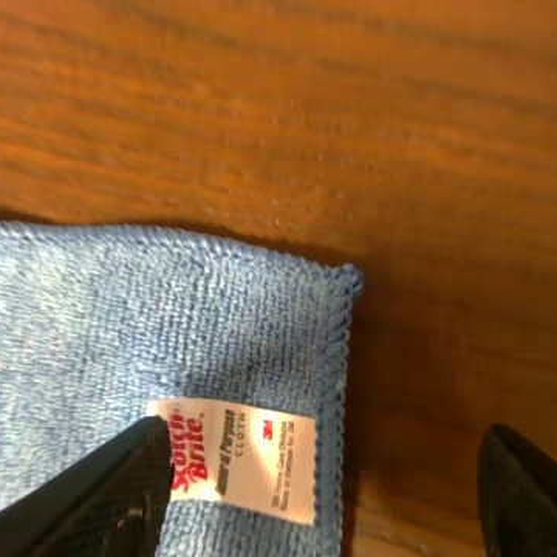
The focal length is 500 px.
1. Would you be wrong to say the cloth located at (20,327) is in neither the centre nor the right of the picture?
no
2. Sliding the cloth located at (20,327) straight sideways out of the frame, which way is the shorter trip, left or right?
left
